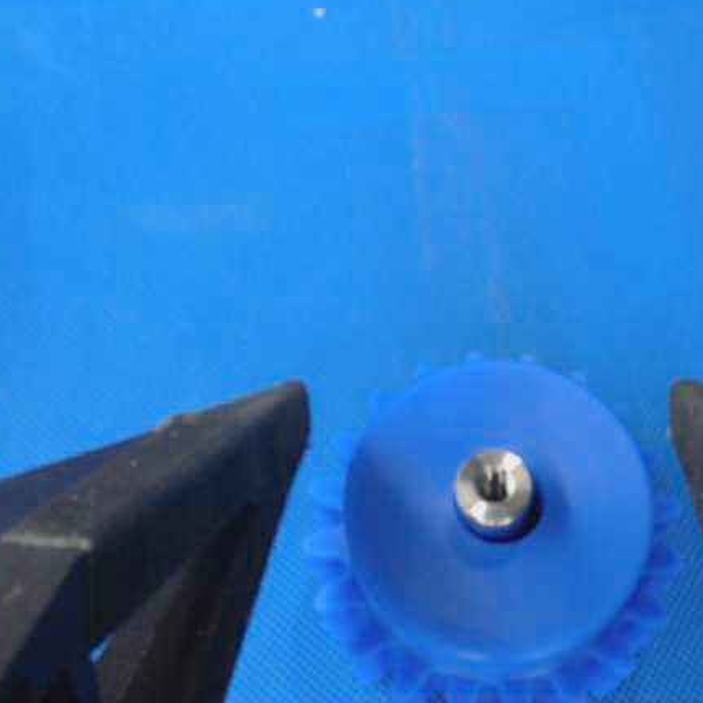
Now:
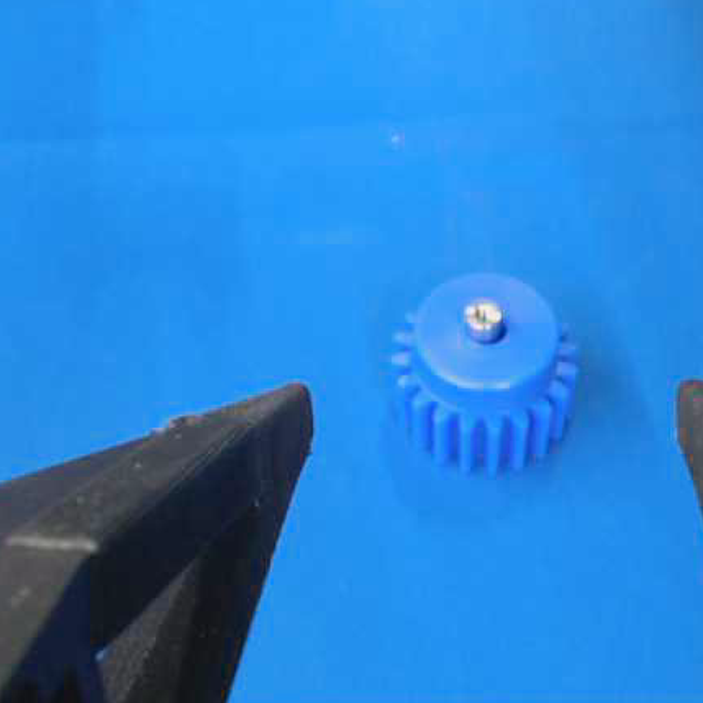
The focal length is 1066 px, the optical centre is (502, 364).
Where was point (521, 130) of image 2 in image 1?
out of view
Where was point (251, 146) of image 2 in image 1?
[53, 27]
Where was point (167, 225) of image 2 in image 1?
out of view
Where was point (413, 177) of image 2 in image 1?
[352, 88]
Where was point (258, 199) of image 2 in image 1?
[62, 136]
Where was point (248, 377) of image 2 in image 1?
hidden
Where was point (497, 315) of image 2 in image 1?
[523, 482]
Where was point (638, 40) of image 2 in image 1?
out of view
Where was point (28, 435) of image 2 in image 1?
out of view
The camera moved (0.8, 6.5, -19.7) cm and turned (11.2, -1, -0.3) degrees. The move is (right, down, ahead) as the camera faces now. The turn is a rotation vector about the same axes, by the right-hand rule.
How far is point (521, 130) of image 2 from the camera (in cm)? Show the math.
In image 1: out of view, so can't triangulate
Depth by eye ~ 47.4 cm
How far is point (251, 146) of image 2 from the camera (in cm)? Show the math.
In image 1: (53, 27)
Lens distortion: small
With the camera's turn undone = (53, 27) rotated by (-11.2, 1, 0.3) degrees = (94, 245)
Shift in x = 94 - 251 = -157 px
Pixels from centre = 94 - 502 = -408 px
Depth = (focal length * move right - pixels from centre * move ahead) / shift = (1066 * 0.8 - (-408) * (-19.7)) / (-157) = (852.8 - 8037.6) / (-157) = -7184.8 / (-157) = 45.8 cm
